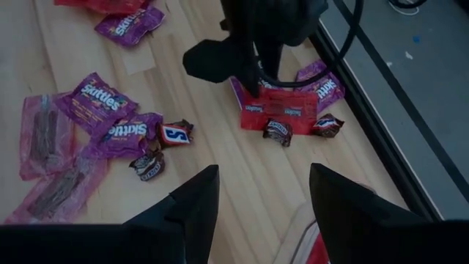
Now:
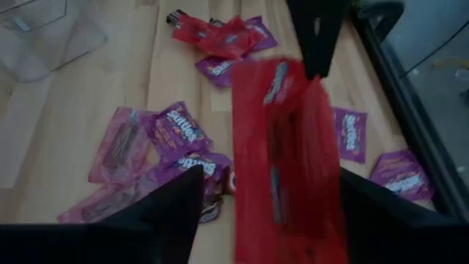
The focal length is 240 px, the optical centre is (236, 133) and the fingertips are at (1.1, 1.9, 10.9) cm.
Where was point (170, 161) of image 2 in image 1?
[100, 135]
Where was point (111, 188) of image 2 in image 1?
[50, 178]
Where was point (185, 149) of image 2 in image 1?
[112, 119]
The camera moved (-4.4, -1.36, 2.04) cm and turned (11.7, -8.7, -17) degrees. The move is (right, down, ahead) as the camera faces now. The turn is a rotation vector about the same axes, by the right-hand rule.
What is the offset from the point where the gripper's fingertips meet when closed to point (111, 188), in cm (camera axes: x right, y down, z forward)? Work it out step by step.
Same point in image 1: (50, 178)
Lens distortion: small, but the shift is too small to rely on once the turn is undone
Estimated depth ≈ 28.5 cm
Right of the camera ≈ -15.0 cm
Down from the camera ≈ 6.6 cm
Offset = (right, down, depth) − fingertips = (-15.0, 6.6, 28.5) − (1.1, 1.9, 10.9) = (-16.1, 4.7, 17.6) cm
Would the fingertips close on that exact spot? no
